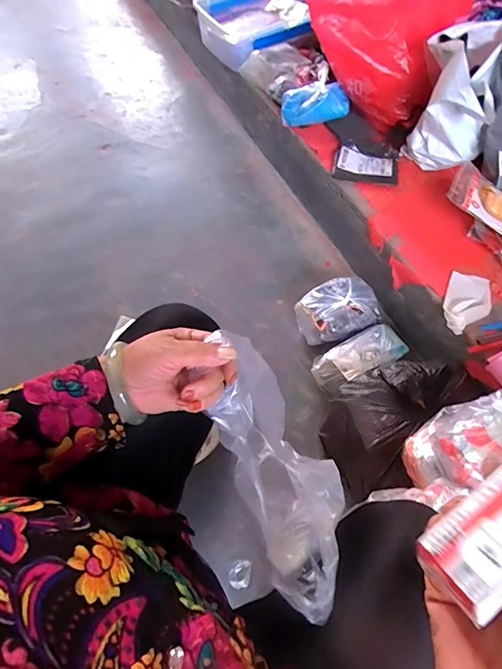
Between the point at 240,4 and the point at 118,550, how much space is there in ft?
4.71

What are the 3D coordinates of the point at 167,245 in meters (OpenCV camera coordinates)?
(-0.223, -0.241, 1.077)

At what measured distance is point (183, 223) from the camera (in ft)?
3.66

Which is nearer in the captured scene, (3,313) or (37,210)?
(3,313)

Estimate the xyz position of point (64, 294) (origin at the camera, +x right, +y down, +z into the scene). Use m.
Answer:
(-0.457, -0.101, 1.007)

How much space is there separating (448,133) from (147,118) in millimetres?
930

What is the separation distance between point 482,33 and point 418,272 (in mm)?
500

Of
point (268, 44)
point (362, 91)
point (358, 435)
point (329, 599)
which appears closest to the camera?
point (329, 599)

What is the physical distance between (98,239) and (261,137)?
0.55 meters

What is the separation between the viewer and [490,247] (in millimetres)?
829

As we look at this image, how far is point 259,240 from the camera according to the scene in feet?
3.51

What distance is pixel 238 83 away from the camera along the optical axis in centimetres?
114.2

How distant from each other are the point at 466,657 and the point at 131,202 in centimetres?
117.0

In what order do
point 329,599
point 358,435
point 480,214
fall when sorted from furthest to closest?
1. point 480,214
2. point 358,435
3. point 329,599

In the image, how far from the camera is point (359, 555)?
1.308 feet

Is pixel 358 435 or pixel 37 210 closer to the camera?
pixel 358 435

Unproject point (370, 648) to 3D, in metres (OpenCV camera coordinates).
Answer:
(0.096, 0.250, 0.348)

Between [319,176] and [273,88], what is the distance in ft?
0.92

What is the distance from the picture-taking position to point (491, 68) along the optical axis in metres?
0.78

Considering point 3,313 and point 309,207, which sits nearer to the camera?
point 3,313

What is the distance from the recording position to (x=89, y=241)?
1072 mm

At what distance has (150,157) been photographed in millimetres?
1246

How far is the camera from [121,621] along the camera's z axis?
225mm
